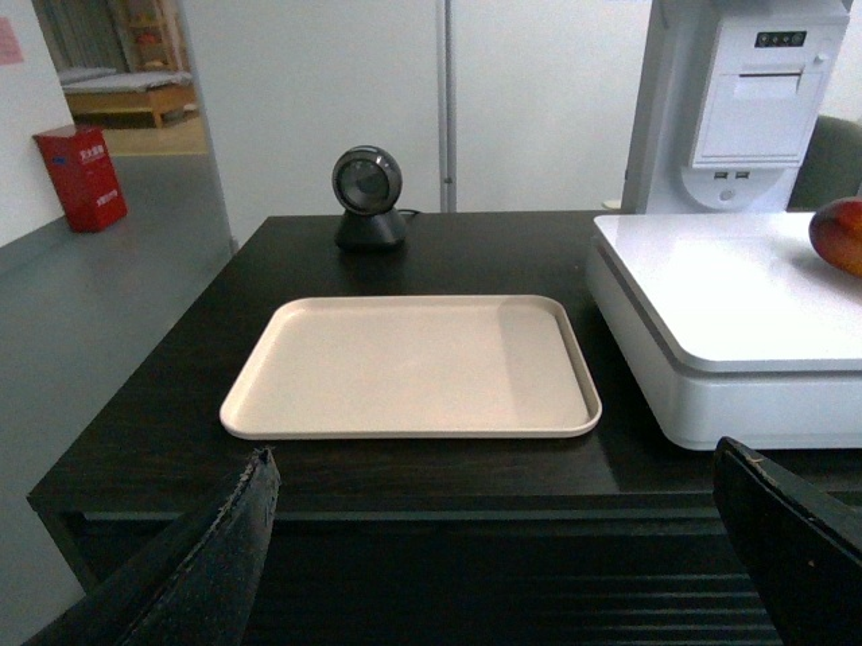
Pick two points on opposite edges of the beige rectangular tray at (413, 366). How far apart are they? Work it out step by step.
Actual size ≈ 30.4 cm
Endpoints: (242, 368), (584, 365)
Size in pixels = √((584 − 242)² + (368 − 365)²) = 342 px
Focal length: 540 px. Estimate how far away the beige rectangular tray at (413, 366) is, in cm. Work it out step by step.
Distance from the camera = focal length × actual size / size in pixels = 540 × 30.4 / 342 = 48.0 cm
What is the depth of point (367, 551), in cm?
37.6
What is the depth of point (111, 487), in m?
0.38
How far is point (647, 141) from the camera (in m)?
0.64
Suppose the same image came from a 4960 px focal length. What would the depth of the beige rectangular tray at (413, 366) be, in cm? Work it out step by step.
Distance from the camera = focal length × actual size / size in pixels = 4960 × 30.4 / 342 = 440.9 cm
